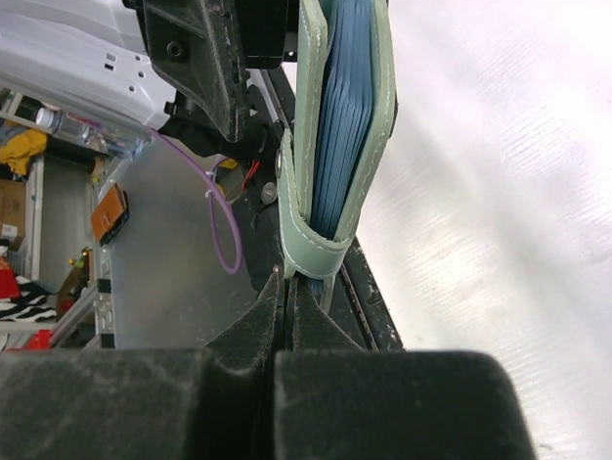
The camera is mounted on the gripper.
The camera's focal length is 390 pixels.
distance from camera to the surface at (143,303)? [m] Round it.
Its depth is about 0.67 meters.
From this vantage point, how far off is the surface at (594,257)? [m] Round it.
0.26 meters or so.
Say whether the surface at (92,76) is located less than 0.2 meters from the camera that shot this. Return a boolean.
false
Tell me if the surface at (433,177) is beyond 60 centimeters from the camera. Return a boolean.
false
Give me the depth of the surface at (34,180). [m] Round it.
The camera is 2.23 meters from the surface at (34,180).
